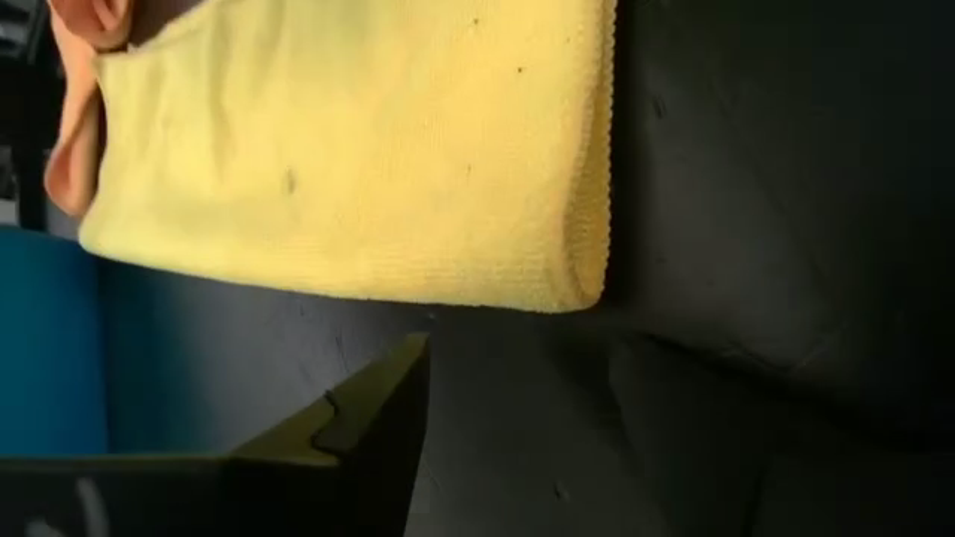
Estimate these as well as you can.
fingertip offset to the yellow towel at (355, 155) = Left by 0.051m, up by 0.038m, forward by 0.064m.
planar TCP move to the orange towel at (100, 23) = Left by 0.280m, up by 0.107m.
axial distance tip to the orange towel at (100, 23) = 0.280m.
